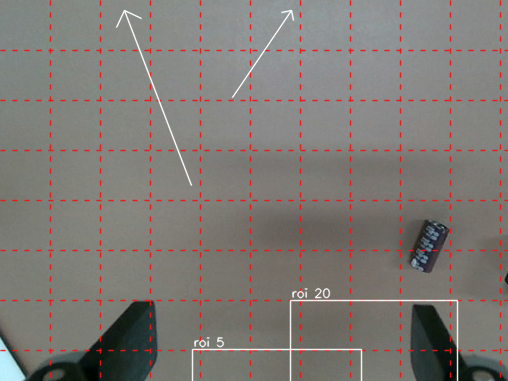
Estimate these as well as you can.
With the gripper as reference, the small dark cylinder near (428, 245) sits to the right.
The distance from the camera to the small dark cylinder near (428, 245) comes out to 53.9 cm.
